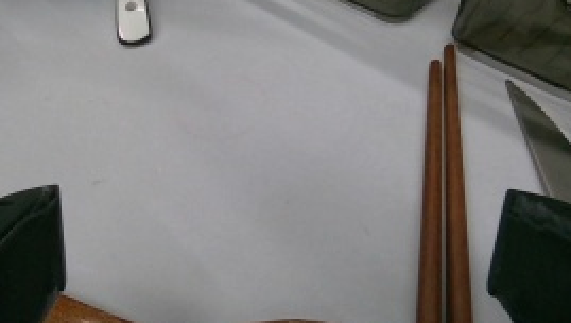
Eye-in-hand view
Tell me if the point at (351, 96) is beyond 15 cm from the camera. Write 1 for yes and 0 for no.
1
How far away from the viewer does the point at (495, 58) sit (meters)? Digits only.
0.203
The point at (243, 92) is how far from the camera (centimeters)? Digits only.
20.0
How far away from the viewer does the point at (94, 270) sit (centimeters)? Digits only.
14.5
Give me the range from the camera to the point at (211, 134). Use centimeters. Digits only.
18.4
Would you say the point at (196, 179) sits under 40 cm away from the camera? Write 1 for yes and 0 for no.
1
